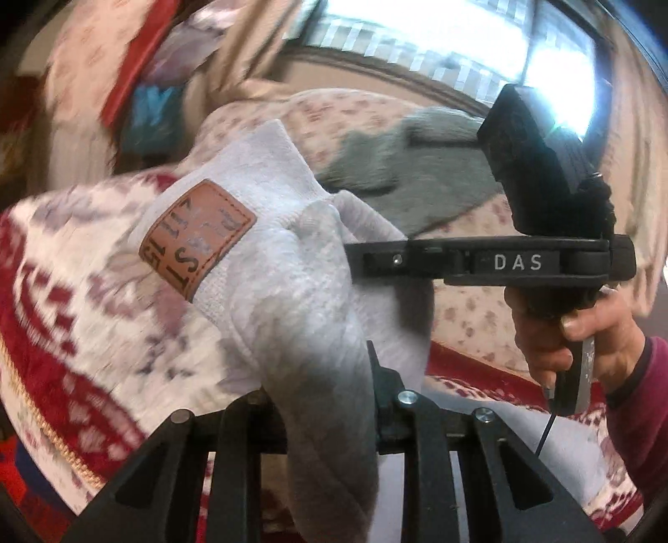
Input: how far is the spot at (285, 444) from the grey pants at pixel (292, 292) in real life
Use cm.
Output: 5.1
Input: the depth at the grey pants at pixel (292, 292), in cm?
Output: 8.0
Input: As seen in the photo, which lies farther from the camera: the spot at (471, 144) or the spot at (285, 444)?
Output: spot at (471, 144)
Input: Checking: how far is the spot at (422, 174) from the spot at (521, 196), in cm?
Output: 43.0
Input: Range to the spot at (422, 174), in cm?
Output: 47.9
Input: Okay, the spot at (136, 402) versus the spot at (521, 196): which one's closer to the camera?
Output: spot at (521, 196)
Input: Determine whether the spot at (201, 293) or the spot at (437, 173) is closer to the camera.
Output: spot at (201, 293)
Input: Please determine how far apart the spot at (437, 173) and the spot at (471, 144) are. Use cm.
Output: 12.9
